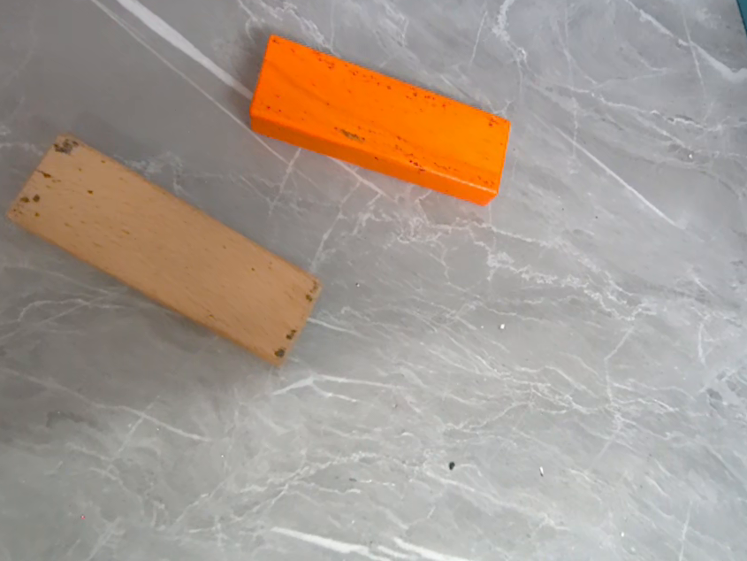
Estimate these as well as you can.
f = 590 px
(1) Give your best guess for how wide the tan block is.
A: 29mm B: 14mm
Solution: A
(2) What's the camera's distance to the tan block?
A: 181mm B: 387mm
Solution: A
